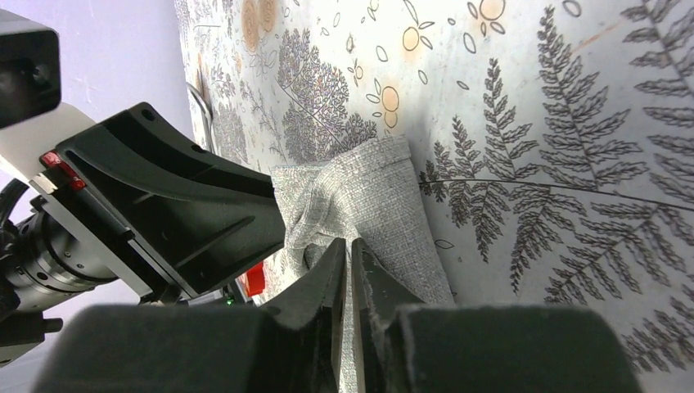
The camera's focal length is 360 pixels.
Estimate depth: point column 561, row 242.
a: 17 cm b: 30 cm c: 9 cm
c: 9 cm
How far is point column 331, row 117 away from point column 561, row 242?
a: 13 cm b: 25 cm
a: 13 cm
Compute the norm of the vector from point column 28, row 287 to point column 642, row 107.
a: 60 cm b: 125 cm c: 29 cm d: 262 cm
c: 29 cm
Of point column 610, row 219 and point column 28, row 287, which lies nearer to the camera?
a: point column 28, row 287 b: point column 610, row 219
b: point column 610, row 219
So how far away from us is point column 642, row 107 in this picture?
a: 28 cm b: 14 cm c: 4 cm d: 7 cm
d: 7 cm
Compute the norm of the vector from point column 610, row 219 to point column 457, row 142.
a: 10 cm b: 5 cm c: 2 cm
b: 5 cm
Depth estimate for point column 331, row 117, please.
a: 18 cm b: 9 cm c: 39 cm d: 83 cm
a: 18 cm
